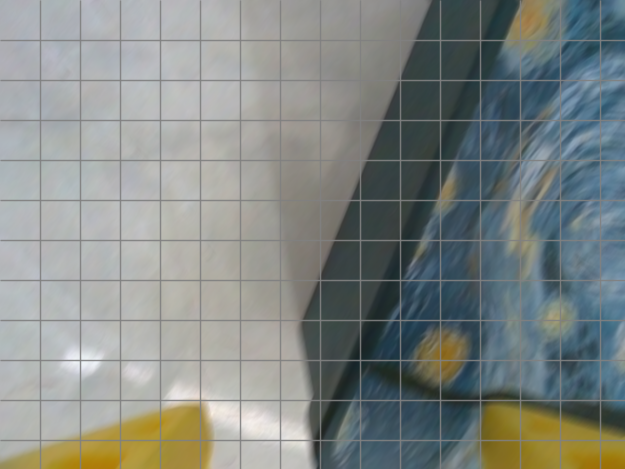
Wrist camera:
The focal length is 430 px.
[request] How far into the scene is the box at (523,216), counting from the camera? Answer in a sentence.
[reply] I'd estimate 87 millimeters.
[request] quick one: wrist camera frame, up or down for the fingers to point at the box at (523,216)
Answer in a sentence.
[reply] Nudge it up.
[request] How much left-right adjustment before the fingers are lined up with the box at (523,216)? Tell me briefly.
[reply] About 36 millimeters to the right, I think.
